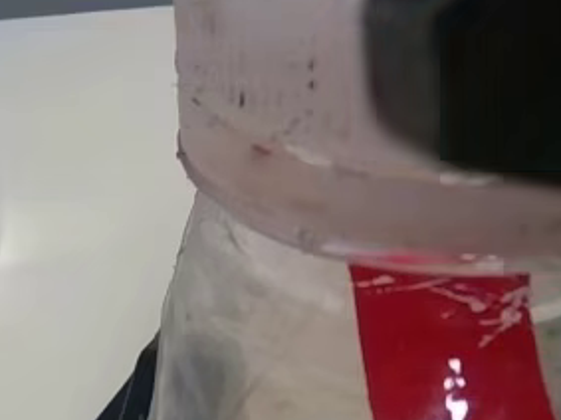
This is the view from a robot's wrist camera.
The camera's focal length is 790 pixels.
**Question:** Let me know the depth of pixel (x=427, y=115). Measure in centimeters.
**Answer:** Approx. 6 centimeters.

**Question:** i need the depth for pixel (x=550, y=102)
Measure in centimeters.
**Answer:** Approx. 5 centimeters.

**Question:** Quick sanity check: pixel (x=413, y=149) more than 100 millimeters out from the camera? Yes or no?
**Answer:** No.

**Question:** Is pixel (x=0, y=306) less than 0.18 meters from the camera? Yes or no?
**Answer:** No.

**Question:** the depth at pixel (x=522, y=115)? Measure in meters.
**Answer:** Approx. 0.05 meters.

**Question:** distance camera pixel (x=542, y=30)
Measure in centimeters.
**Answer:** Approx. 5 centimeters.

